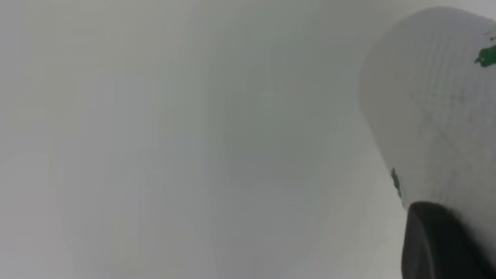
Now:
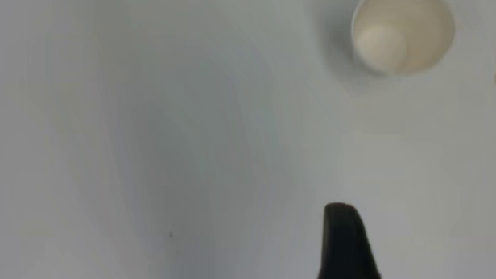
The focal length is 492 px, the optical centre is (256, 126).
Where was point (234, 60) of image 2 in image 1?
[203, 114]
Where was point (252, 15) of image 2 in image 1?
[240, 49]
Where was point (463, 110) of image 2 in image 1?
out of view
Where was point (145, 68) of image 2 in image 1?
[72, 101]
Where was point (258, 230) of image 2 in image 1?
out of view
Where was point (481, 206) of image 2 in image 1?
out of view
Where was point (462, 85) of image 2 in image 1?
out of view
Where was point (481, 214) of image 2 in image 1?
out of view
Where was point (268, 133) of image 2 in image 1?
[236, 234]
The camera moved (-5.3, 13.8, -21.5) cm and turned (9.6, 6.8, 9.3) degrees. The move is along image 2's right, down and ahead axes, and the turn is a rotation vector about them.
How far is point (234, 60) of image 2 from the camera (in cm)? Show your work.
In image 1: (203, 114)
Lens distortion: small
With the camera's turn undone = (203, 114) rotated by (-9.6, -6.8, -9.3) degrees = (148, 211)
Shift in y = 211 - 60 = 151 px
Pixels from centre = 211 - 126 = 85 px
Depth = (focal length * move down - pixels from centre * move ahead) / shift = (492 * 13.8 - 85 * (-21.5)) / 151 = (6789.6 - (-1827.5)) / 151 = 8617.1 / 151 = 57.1 cm
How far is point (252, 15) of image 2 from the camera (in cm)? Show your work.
In image 1: (240, 49)
Lens distortion: small
With the camera's turn undone = (240, 49) rotated by (-9.6, -6.8, -9.3) degrees = (176, 140)
Shift in y = 140 - 15 = 125 px
Pixels from centre = 140 - 126 = 14 px
Depth = (focal length * move down - pixels from centre * move ahead) / shift = (492 * 13.8 - 14 * (-21.5)) / 125 = (6789.6 - (-301)) / 125 = 7090.6 / 125 = 56.7 cm
